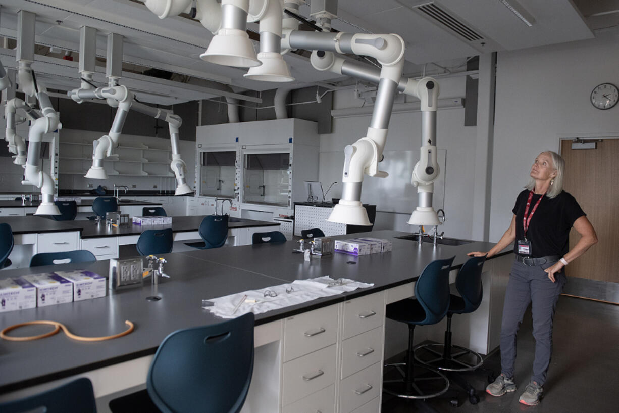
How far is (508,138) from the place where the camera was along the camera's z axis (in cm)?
566

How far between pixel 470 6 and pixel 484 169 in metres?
2.61

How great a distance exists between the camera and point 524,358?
11.3 ft

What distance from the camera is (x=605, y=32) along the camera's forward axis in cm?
489

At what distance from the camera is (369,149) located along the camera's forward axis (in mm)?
1935

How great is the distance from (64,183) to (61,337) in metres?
8.91

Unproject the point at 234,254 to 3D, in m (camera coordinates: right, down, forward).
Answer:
(-0.53, 0.33, 3.03)

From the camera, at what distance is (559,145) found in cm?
530

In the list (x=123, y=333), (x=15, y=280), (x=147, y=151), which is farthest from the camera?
(x=147, y=151)

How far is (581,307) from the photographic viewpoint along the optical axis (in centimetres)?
495

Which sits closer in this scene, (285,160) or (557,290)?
(557,290)

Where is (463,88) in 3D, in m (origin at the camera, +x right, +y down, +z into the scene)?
(2.28, -1.75, 6.45)

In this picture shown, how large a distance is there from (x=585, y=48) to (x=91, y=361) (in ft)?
19.3

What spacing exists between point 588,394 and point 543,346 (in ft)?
1.89

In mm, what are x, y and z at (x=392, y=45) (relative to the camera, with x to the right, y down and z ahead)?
(368, -712, 1927)

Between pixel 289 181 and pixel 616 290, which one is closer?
pixel 616 290

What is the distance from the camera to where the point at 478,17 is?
4055 millimetres

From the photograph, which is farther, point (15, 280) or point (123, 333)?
point (15, 280)

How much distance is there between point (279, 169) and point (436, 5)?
4.91 meters

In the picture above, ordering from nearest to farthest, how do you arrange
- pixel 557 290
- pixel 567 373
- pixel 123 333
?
pixel 123 333
pixel 557 290
pixel 567 373

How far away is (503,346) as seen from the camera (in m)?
2.86

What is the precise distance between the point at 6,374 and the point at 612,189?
5822 mm

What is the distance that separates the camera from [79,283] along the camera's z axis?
1.79 meters
